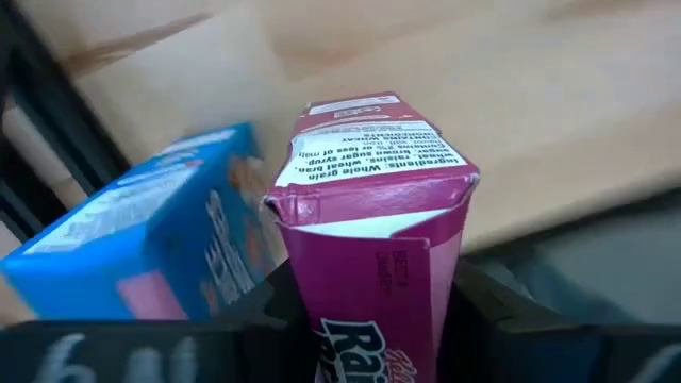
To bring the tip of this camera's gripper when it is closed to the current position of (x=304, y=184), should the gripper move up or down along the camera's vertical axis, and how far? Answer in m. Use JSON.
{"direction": "up", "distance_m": 0.021}

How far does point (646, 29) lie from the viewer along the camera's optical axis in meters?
0.185

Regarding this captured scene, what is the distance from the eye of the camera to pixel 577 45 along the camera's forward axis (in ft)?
0.615

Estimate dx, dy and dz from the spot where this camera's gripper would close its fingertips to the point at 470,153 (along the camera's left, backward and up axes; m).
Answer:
(-0.069, -0.104, 0.044)

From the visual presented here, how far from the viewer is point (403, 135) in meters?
0.077

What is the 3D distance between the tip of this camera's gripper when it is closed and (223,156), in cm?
8.5

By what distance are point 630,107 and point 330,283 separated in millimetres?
234

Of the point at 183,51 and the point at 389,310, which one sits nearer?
the point at 389,310

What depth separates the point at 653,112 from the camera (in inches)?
8.05

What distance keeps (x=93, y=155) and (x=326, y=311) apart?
191 millimetres

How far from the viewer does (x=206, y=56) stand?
0.608 ft

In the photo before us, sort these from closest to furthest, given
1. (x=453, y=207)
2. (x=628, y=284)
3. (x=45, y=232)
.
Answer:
1. (x=453, y=207)
2. (x=45, y=232)
3. (x=628, y=284)

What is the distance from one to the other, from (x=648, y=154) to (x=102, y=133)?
33.4 centimetres

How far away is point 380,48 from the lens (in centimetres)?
18.6

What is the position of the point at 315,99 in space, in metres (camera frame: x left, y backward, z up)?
(0.016, -0.198, 0.054)

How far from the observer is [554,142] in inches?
8.33

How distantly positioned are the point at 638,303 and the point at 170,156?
1.159 feet

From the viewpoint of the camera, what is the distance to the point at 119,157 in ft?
0.671

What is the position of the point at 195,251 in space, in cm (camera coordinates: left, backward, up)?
(4.8, -11.2, -1.9)

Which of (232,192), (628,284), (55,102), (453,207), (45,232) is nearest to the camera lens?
(453,207)

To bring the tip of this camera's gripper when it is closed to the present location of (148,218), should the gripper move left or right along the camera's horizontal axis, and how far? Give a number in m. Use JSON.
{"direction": "left", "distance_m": 0.065}

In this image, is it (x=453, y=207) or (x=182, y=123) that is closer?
(x=453, y=207)

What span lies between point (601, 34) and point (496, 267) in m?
0.159

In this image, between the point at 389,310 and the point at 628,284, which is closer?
the point at 389,310

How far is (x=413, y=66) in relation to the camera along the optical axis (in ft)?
0.624

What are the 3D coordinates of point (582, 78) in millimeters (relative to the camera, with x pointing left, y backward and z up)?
(-137, -195, 66)

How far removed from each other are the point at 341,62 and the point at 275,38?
37 mm
